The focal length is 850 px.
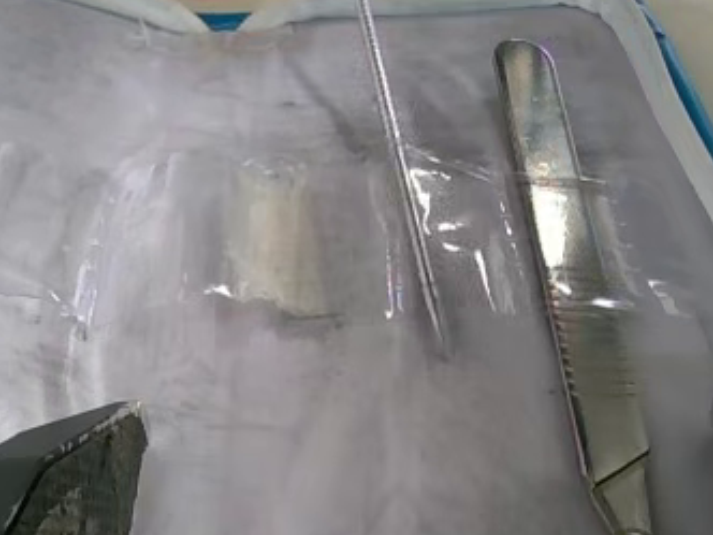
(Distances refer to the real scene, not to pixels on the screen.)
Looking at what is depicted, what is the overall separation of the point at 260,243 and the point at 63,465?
0.173 feet

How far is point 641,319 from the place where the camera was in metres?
0.112

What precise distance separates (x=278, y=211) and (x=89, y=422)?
0.049 metres

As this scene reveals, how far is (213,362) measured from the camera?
0.108 metres

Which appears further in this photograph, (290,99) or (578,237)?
(290,99)

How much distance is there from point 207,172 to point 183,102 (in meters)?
0.023

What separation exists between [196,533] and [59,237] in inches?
2.15

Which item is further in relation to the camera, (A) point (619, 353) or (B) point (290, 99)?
(B) point (290, 99)

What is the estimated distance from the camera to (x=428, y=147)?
14.2 cm

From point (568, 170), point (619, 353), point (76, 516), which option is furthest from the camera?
point (568, 170)

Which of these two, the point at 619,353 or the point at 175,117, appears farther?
the point at 175,117

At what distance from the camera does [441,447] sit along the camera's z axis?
0.321 feet

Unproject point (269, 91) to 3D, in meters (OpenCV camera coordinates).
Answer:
(-0.016, -0.032, 0.156)

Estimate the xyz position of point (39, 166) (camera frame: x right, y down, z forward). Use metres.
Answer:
(-0.051, -0.016, 0.137)

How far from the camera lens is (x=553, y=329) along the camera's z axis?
0.111 metres

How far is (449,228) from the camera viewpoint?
126mm

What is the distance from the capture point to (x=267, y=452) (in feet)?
0.321

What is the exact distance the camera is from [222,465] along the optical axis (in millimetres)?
97

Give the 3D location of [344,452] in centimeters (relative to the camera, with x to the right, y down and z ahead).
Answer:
(-0.1, 2.2, 9.8)

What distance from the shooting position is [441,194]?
0.132 metres

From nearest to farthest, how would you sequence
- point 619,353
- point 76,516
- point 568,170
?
point 76,516 < point 619,353 < point 568,170

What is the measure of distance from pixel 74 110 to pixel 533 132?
0.080m
